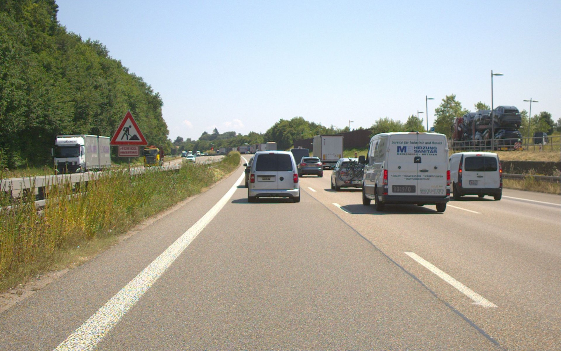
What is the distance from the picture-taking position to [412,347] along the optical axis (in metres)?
8.25

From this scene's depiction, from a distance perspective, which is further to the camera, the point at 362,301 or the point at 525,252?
the point at 525,252

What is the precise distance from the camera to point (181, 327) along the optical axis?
9140 mm

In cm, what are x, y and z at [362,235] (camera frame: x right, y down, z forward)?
(168, 126, 1992)

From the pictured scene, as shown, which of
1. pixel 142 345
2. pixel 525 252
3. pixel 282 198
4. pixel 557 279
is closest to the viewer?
pixel 142 345

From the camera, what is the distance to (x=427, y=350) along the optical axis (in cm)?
809

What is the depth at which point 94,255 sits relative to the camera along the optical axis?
1573cm

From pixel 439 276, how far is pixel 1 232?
18.5ft

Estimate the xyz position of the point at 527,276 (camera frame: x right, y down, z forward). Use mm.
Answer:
(3298, 1377, 13253)

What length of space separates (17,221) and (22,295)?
2423mm

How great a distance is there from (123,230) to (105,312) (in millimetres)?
10280

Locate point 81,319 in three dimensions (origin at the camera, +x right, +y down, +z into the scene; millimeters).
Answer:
(-1880, 1395, 9553)

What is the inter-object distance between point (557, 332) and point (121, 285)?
5358 mm

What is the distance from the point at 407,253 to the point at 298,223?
7.23 metres

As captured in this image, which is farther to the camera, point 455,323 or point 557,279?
point 557,279

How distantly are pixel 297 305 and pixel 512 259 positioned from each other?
605 centimetres

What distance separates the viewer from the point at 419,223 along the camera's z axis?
937 inches

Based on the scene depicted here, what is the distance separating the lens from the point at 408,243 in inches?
719

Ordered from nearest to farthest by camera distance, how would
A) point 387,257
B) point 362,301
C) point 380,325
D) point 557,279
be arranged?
point 380,325, point 362,301, point 557,279, point 387,257

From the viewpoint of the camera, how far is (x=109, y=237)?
1844 cm

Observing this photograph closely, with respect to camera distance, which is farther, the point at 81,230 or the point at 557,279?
the point at 81,230

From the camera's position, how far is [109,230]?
19231mm

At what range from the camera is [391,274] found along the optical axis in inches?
525
